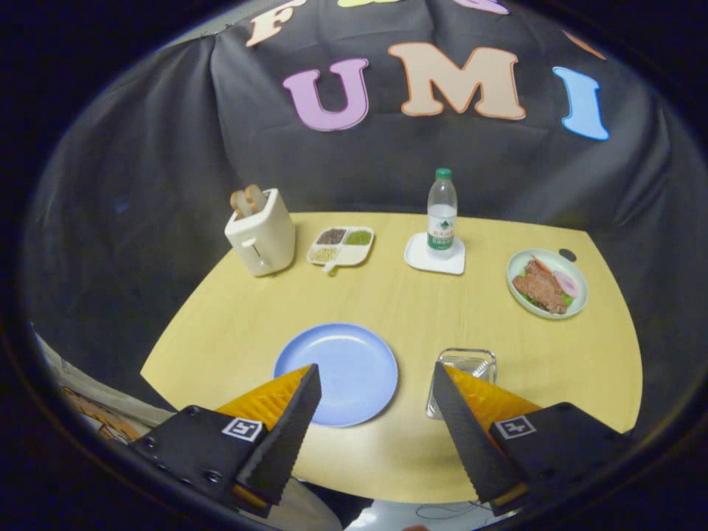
[request] I'm trying to tell which is farther from the camera, the wooden table located at (x=392, y=310) or the white coaster located at (x=435, y=255).
A) the white coaster
B) the wooden table
[reply] A)
[request] I'm trying to tell which is farther from the camera, the white toaster located at (x=262, y=234) or the blue plate located at (x=341, y=368).
A) the white toaster
B) the blue plate
[reply] A)
[request] I'm trying to tell which is farther from the camera, point (x=294, y=279) or point (x=498, y=325).
A) point (x=294, y=279)
B) point (x=498, y=325)
[reply] A)
[request] I'm trying to tell which is farther from the camera, point (x=432, y=200) or point (x=190, y=302).
A) point (x=190, y=302)
B) point (x=432, y=200)
[reply] A)
[request] I'm trying to tell which is farther from the camera, point (x=417, y=395) or point (x=543, y=234).
A) point (x=543, y=234)
B) point (x=417, y=395)
[reply] A)
